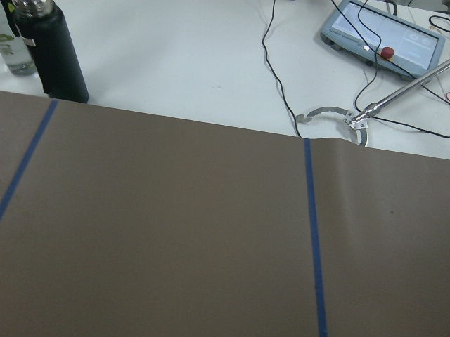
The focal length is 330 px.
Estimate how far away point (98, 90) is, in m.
0.671
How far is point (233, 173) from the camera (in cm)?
47.6
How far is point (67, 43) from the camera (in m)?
0.537
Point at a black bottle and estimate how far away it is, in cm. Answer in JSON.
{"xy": [53, 52], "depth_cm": 52.1}
